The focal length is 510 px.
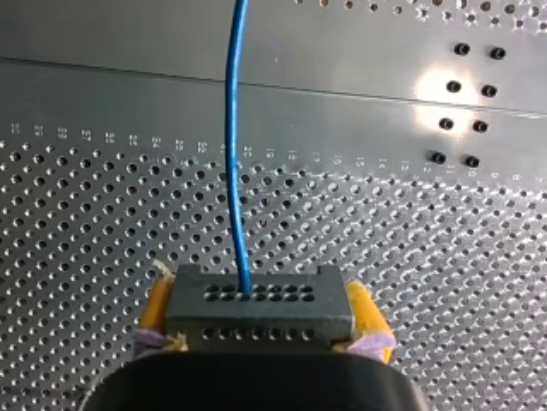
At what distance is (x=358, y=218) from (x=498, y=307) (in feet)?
0.548

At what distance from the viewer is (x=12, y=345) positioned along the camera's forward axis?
49.3cm

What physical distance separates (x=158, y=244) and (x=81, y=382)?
0.562 ft

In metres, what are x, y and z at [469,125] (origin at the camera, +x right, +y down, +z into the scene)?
(0.168, -0.068, 0.453)

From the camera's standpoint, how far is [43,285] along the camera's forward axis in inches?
18.86

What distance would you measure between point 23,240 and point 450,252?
15.52 inches

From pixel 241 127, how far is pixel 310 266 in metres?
0.145

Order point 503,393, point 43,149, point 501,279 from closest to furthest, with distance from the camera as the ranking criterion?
1. point 43,149
2. point 501,279
3. point 503,393

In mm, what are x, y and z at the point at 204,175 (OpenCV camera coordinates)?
(-62, -27, 455)

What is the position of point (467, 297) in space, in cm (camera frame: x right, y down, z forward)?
(18.6, 8.8, 50.1)

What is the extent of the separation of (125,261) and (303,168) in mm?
185

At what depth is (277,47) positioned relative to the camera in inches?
16.82

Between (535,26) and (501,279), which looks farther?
(501,279)

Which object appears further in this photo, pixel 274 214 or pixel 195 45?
pixel 274 214

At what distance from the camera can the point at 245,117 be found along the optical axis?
1.449ft

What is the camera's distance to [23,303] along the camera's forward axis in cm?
48.3

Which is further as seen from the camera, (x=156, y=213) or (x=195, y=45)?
(x=156, y=213)

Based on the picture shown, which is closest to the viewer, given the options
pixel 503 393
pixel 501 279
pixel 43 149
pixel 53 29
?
pixel 53 29

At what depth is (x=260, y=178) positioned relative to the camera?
458 mm

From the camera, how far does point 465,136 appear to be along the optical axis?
455 mm

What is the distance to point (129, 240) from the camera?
1.536 ft

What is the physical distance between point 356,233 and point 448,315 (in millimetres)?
127

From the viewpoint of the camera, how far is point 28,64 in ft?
1.385
